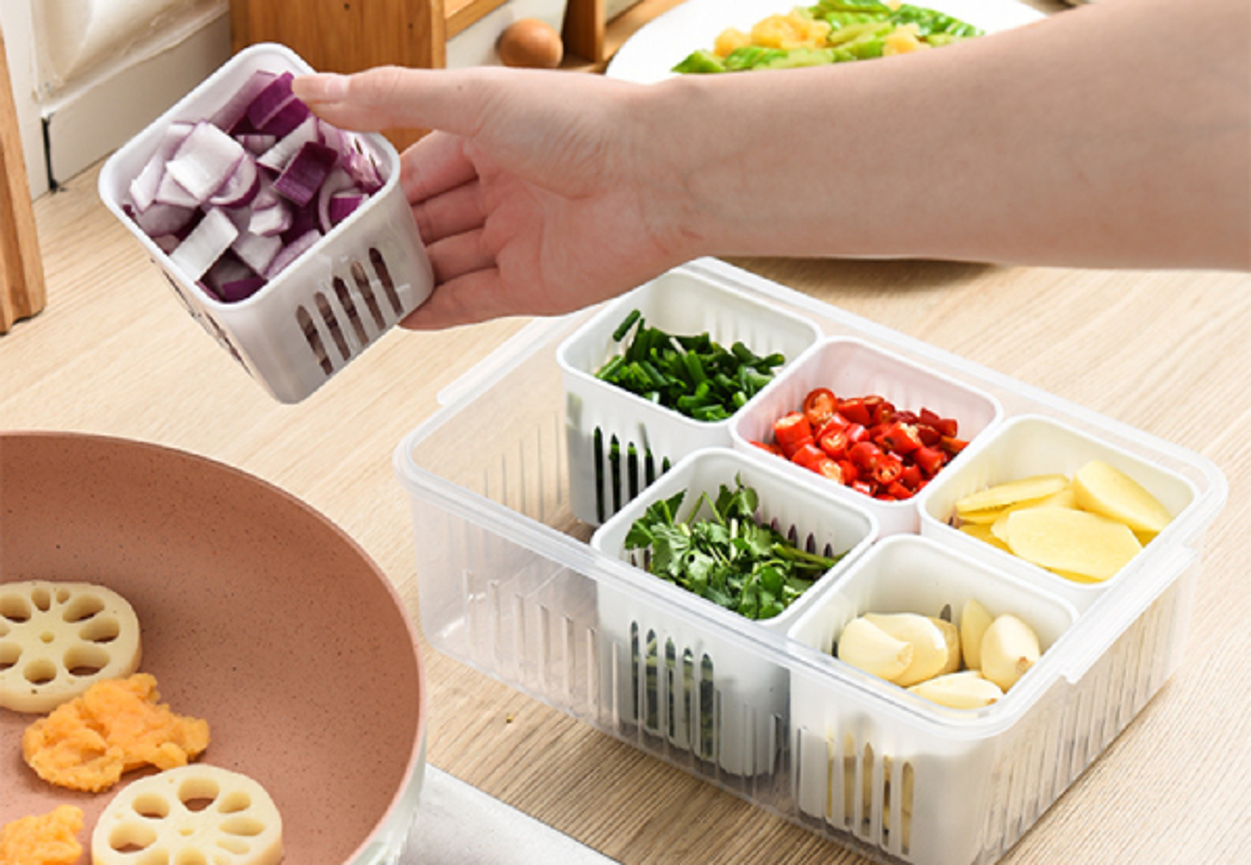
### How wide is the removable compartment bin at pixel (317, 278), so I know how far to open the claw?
Approx. 78 millimetres

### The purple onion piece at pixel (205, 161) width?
Approx. 22 millimetres

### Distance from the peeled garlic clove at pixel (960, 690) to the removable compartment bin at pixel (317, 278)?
Approx. 244 millimetres

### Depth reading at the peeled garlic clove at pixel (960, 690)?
Approx. 853 millimetres

